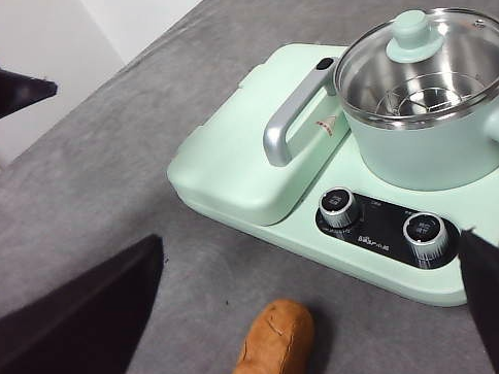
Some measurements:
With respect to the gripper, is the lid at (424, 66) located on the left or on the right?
Right.
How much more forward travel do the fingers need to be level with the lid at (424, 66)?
Approx. 0.290 meters.
